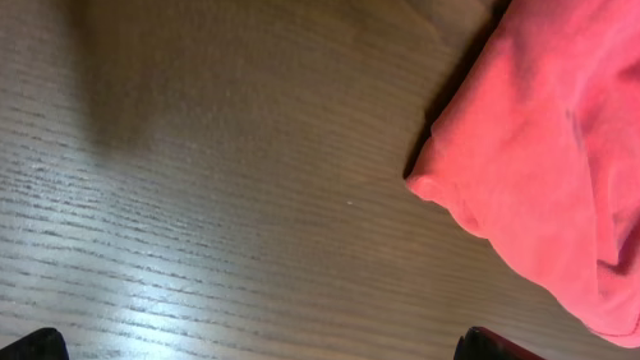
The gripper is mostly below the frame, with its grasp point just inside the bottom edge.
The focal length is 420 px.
Input: The red cloth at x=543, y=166: still ahead of the fingertips after they advance 8 centimetres in the direction they face? (yes/no)
Output: Yes
Input: Lateral offset, tool tip to the red cloth? In centimeters, please.
Output: 14.0 right
